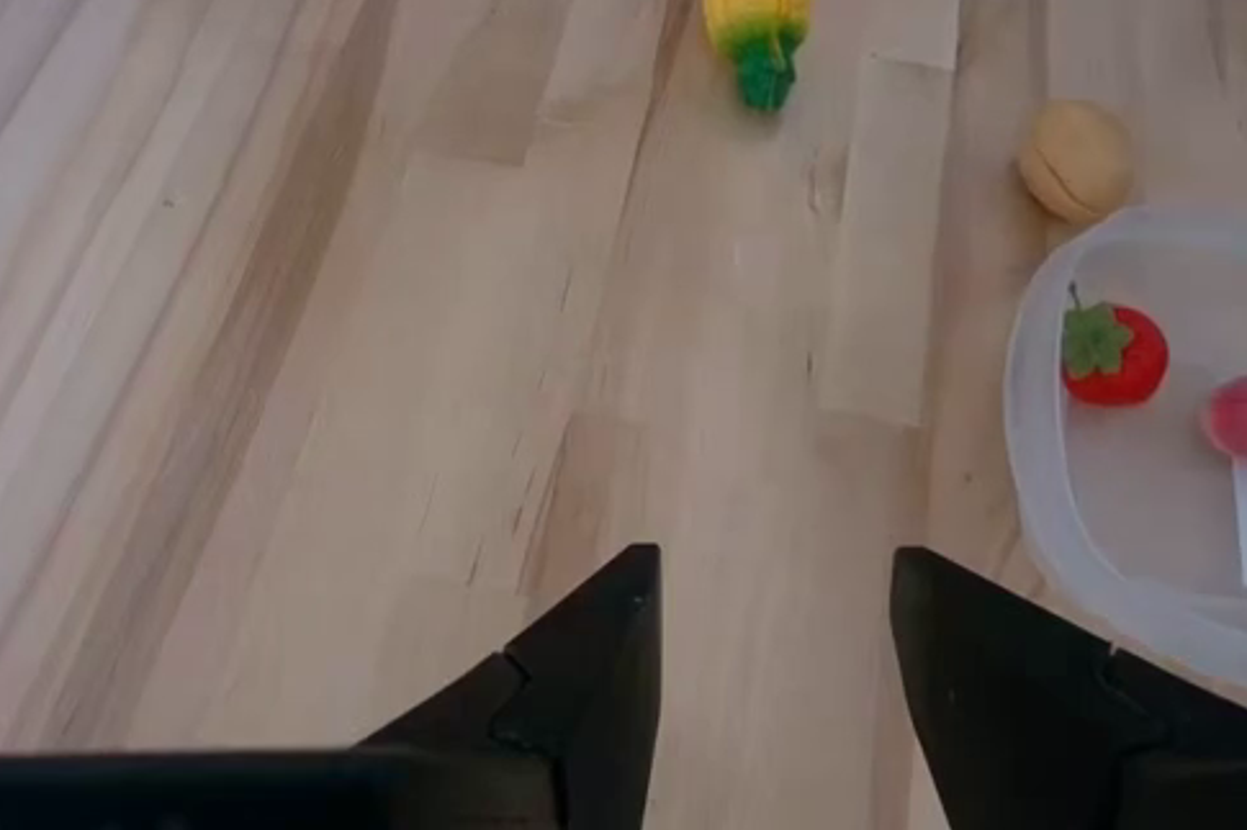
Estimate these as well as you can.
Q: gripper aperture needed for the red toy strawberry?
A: 4.0 cm
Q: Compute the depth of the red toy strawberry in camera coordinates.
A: 31.1 cm
